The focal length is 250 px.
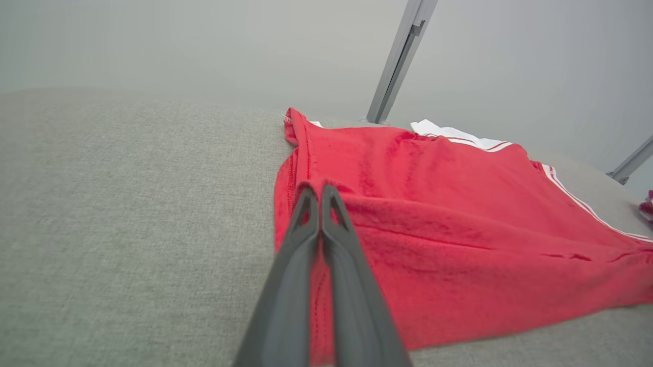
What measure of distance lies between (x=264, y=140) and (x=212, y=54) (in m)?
0.407

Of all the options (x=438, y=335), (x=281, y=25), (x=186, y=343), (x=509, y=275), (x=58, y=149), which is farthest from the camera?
(x=281, y=25)

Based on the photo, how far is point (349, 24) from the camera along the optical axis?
0.555m

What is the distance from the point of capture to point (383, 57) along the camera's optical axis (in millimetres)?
611

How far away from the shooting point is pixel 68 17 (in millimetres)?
477

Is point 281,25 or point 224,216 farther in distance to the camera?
point 281,25

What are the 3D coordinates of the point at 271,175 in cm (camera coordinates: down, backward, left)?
(0.1, -23.2, 5.1)

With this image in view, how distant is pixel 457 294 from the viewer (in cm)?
16.3

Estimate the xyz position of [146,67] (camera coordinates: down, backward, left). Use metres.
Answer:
(-0.245, -0.557, 0.410)

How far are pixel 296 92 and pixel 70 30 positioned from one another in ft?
1.614

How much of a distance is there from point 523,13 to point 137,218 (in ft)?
2.773

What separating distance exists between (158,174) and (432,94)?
0.686 metres

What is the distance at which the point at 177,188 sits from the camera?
19.7 centimetres

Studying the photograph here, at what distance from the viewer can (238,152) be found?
253mm

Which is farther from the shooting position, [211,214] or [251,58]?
[251,58]

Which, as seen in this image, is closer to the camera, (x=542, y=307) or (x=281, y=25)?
(x=542, y=307)

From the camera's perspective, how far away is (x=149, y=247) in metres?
0.154

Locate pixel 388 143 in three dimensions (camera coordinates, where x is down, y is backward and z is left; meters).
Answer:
(-0.040, -0.316, -0.078)

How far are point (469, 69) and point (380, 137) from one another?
50.9cm

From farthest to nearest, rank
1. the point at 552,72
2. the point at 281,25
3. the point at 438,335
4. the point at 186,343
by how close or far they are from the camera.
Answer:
1. the point at 552,72
2. the point at 281,25
3. the point at 438,335
4. the point at 186,343

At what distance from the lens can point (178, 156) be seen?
0.228 m

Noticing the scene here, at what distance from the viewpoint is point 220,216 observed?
0.183 meters

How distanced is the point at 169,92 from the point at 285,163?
0.522 m
